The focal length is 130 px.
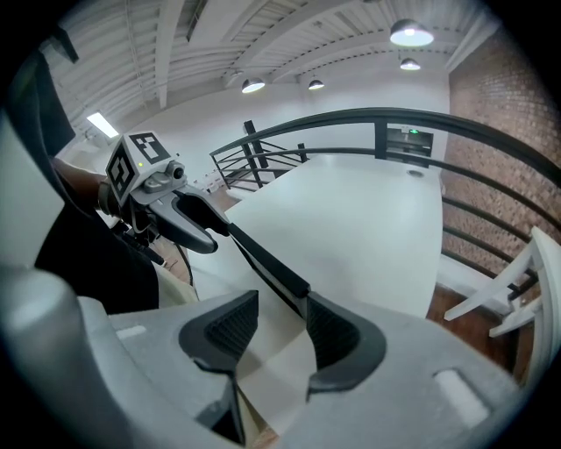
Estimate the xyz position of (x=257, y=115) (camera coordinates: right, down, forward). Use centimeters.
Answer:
(-77.5, -356.1, 351.5)

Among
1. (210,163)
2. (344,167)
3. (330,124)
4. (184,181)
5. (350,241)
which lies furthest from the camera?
(210,163)

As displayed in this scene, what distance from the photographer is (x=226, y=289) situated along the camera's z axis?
236mm

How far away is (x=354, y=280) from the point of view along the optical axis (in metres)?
0.185

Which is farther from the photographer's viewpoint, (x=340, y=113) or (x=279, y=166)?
(x=279, y=166)

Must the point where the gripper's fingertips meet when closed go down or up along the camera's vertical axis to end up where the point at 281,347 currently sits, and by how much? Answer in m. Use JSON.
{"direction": "down", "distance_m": 0.113}

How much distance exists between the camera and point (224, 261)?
0.296 meters

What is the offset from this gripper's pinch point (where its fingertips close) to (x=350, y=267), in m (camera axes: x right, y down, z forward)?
(0.122, 0.018, 0.095)

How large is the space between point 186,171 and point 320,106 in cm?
529.4

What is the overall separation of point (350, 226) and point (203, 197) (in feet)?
0.955

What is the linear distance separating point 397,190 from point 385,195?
50 mm

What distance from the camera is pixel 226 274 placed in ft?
0.875

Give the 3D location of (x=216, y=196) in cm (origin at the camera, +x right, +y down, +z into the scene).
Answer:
(-164.8, -73.6, 316.0)

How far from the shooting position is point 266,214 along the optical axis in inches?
15.47

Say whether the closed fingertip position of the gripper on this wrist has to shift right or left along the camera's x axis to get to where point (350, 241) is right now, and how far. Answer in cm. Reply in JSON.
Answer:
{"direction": "right", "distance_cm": 14.1}

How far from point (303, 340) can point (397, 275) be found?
0.171 m

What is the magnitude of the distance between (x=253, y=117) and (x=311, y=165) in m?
4.391

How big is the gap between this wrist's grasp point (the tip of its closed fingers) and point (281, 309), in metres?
0.109

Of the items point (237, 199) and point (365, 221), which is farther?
point (237, 199)

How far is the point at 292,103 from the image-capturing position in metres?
3.996

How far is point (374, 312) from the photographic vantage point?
0.459 feet

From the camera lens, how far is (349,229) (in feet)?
0.858

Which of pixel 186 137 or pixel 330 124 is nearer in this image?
pixel 330 124

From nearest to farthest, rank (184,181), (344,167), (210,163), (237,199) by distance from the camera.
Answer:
(184,181)
(344,167)
(237,199)
(210,163)

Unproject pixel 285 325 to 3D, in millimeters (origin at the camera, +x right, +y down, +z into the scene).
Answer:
(6, 144, 164)

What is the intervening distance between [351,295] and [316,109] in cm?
636.7

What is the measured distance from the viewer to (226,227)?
7.81 inches
